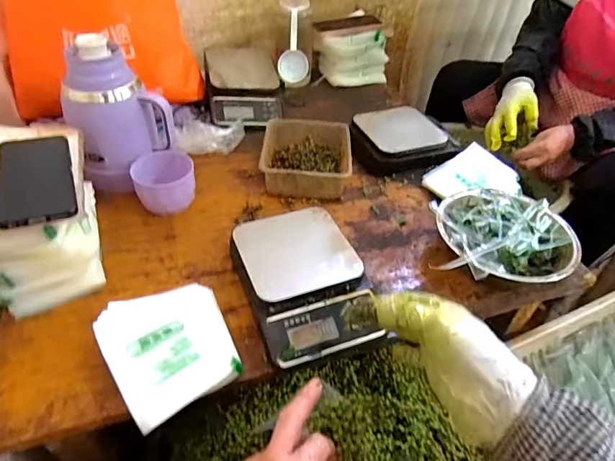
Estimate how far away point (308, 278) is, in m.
0.529
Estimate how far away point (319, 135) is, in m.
0.733
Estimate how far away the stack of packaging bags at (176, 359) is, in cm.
48.6
